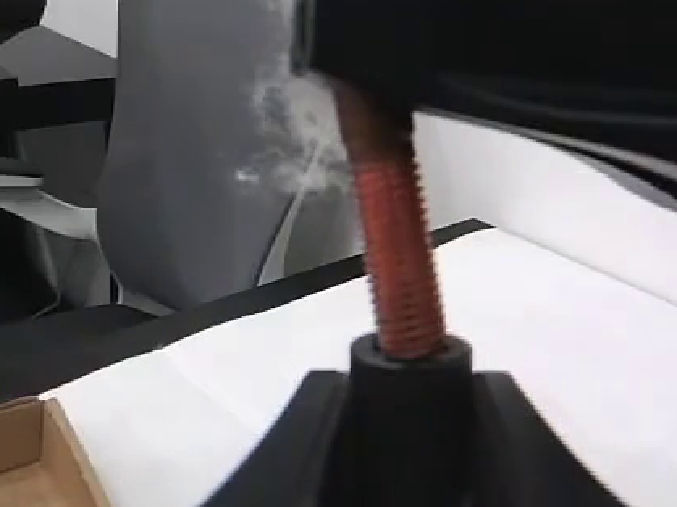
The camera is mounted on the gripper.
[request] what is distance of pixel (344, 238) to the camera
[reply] 1.030 m
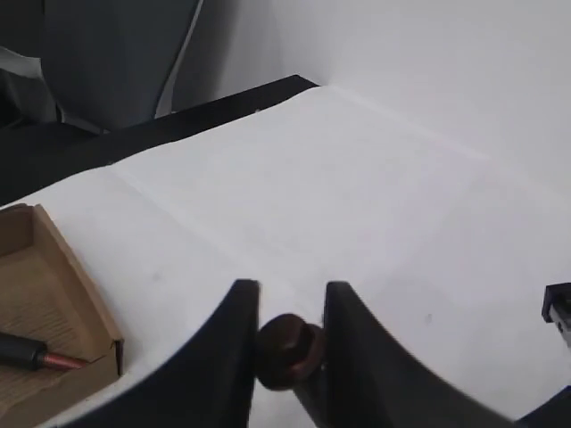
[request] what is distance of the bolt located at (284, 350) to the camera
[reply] 0.113 m
